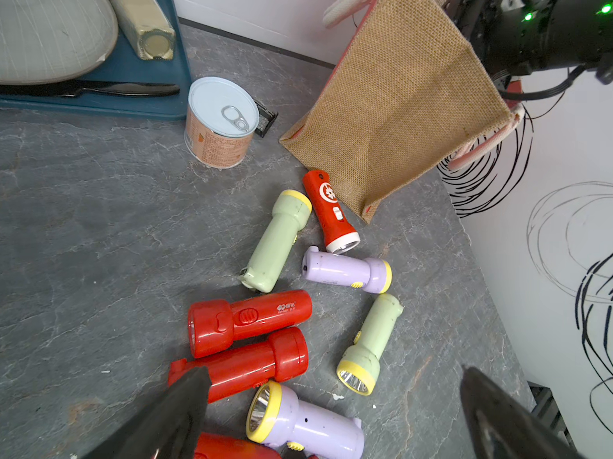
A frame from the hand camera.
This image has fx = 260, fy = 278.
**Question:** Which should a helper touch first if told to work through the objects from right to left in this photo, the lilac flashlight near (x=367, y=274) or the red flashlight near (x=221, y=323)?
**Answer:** the lilac flashlight

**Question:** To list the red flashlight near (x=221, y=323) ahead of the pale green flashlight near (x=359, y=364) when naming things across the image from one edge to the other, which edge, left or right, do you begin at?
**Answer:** left

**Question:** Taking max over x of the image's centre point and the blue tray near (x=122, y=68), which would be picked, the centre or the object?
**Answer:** the centre

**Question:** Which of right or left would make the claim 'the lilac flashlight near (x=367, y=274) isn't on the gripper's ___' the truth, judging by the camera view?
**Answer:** left

